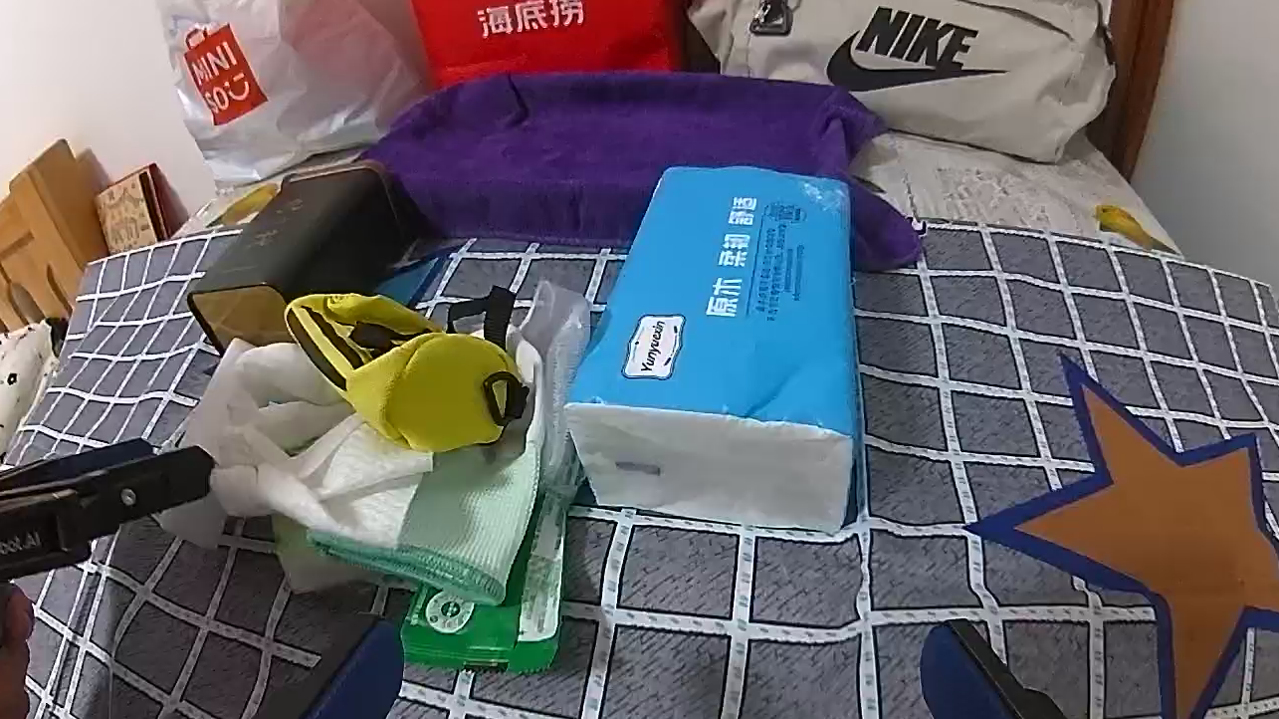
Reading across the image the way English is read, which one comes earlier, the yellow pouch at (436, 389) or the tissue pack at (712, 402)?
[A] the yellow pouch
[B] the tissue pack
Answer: [A]
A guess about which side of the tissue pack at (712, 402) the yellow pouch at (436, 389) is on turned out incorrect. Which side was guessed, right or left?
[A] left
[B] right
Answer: [B]
